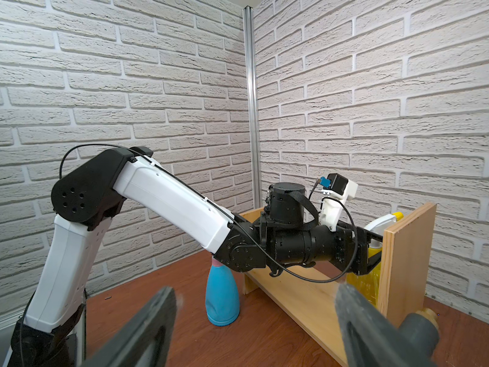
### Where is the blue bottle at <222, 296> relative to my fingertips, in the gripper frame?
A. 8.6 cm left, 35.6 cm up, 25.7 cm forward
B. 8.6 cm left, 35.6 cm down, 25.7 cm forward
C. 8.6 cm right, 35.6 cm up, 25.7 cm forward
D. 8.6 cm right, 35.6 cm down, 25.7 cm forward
B

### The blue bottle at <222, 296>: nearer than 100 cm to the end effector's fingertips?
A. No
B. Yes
B

